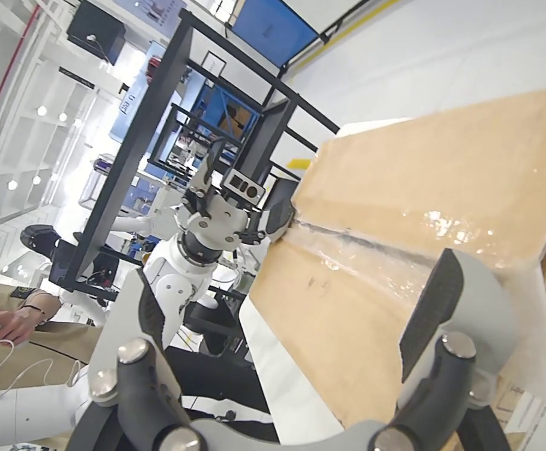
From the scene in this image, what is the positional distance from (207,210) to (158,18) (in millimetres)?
3627

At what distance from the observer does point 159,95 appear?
0.802 m

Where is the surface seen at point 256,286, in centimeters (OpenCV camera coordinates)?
(-2.4, 8.8, 39.6)

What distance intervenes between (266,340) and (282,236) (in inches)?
13.80

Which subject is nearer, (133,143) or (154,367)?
(154,367)

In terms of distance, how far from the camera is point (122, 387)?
0.072m

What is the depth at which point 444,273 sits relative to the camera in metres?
0.085

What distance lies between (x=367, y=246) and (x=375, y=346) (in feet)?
0.264

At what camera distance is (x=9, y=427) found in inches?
18.39

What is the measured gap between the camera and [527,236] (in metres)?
0.130

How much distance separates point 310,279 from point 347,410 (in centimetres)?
12.5

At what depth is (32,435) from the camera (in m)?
0.481

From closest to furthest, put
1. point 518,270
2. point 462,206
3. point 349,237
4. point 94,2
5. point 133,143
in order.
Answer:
1. point 518,270
2. point 462,206
3. point 349,237
4. point 133,143
5. point 94,2

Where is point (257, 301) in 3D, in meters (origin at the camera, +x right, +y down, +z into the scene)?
(-0.022, 0.102, 0.375)

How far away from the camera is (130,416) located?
6.6 cm

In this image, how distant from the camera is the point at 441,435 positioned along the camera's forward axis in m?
0.056

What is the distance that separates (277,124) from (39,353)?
0.889m

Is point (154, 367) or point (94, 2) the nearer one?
point (154, 367)

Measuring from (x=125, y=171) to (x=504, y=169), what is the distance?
85.7 cm

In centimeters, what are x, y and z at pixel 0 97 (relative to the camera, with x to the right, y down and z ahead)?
(-354.4, -165.8, 390.7)

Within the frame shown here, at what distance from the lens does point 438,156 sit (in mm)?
207

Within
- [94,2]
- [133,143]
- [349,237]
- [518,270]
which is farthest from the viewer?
[94,2]

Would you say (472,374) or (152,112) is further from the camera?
(152,112)
